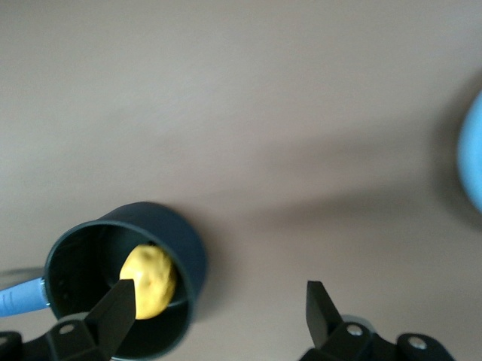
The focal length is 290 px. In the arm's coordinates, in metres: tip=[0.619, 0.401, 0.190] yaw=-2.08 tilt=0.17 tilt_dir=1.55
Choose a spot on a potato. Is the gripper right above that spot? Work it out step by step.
Potato: at (147, 279)
Where the gripper would land: (256, 200)
Gap right in the picture ≈ -0.121 m
Gap up in the picture ≈ -0.083 m
Picture right, in the arm's axes = (cos(yaw), sin(yaw)) = (cos(-2.08), sin(-2.08)) = (-0.487, -0.873)
Picture up, in the arm's axes = (-sin(yaw), cos(yaw)) = (0.873, -0.487)
Move = gap right × picture right + gap up × picture up = -0.121 × (-0.487, -0.873) + (-0.083) × (0.873, -0.487) = (-0.014, 0.146) m
Target = tip + move = (0.619, 0.401) + (-0.014, 0.146) = (0.605, 0.547) m
Distance to move = √((-0.014)² + 0.146²) = 0.147 m
Lined up (within 0.02 m)? 0.147 ≥ 0.02, so no
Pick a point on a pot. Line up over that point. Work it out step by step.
Pot: at (188, 256)
Where the gripper would land: (256, 200)
Gap right in the picture ≈ -0.072 m
Gap up in the picture ≈ -0.054 m
Picture right, in the arm's axes = (cos(yaw), sin(yaw)) = (cos(-2.08), sin(-2.08)) = (-0.487, -0.873)
Picture up, in the arm's axes = (-sin(yaw), cos(yaw)) = (0.873, -0.487)
Move = gap right × picture right + gap up × picture up = -0.072 × (-0.487, -0.873) + (-0.054) × (0.873, -0.487) = (-0.012, 0.089) m
Target = tip + move = (0.619, 0.401) + (-0.012, 0.089) = (0.607, 0.490) m
Distance to move = √((-0.012)² + 0.089²) = 0.090 m
Lined up to begin with (within 0.02 m)? 0.090 ≥ 0.02, so no
